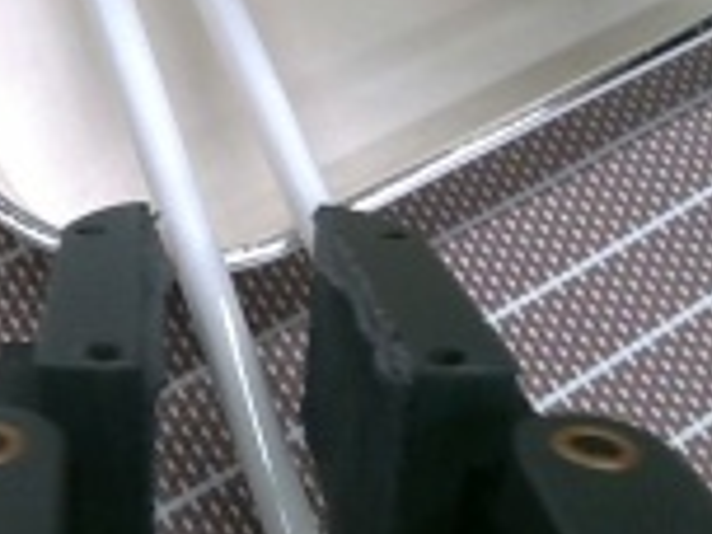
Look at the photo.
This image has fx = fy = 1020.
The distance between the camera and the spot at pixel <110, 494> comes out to 7.7 centimetres.
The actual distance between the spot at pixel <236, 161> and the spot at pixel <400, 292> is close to 4.9 centimetres.
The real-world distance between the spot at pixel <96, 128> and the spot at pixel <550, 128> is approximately 6.7 centimetres.
